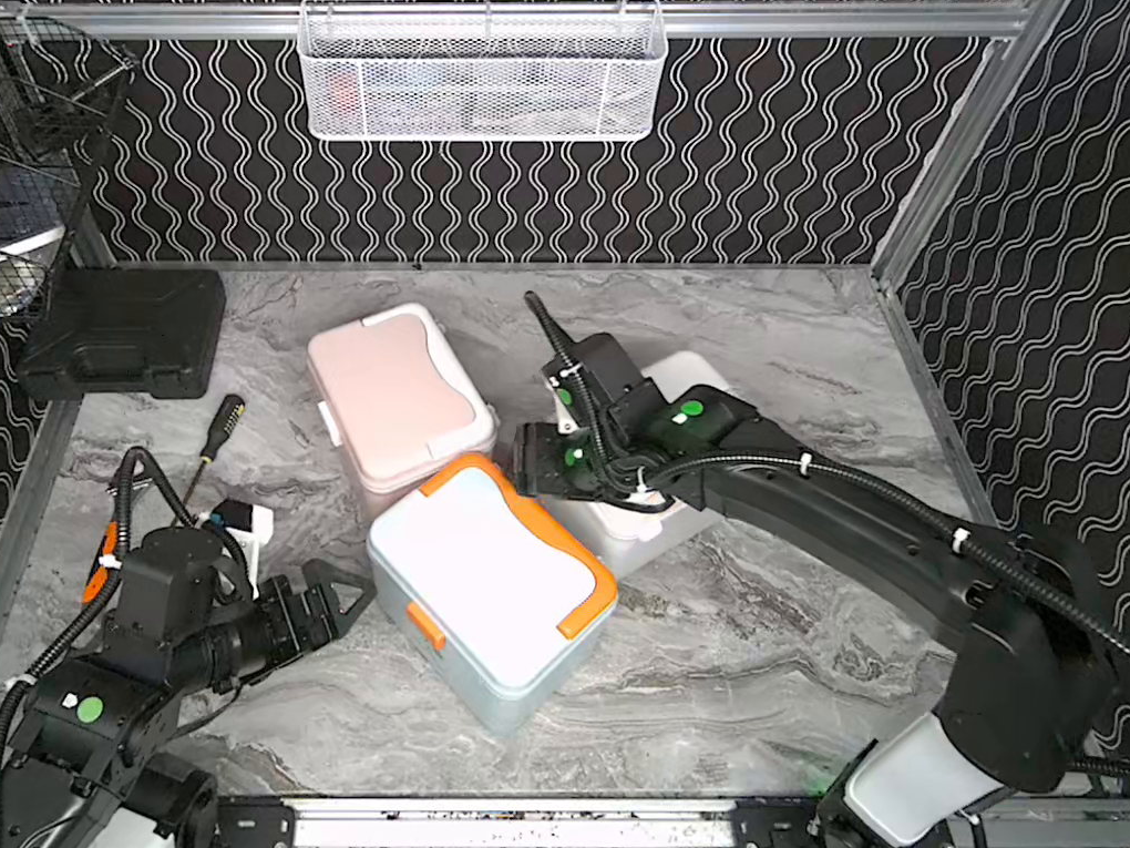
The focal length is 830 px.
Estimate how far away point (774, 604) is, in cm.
90.9
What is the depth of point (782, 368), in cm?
111.8
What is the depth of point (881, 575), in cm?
49.7
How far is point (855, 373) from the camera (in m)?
1.108
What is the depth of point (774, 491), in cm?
53.8
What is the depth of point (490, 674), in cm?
71.7
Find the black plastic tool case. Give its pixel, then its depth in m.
(163, 328), 1.093 m
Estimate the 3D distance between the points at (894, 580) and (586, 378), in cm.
24.8
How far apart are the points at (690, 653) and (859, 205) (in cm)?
69.4
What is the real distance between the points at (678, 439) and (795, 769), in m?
0.446
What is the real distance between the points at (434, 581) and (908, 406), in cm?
70.6
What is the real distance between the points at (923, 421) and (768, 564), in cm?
31.5
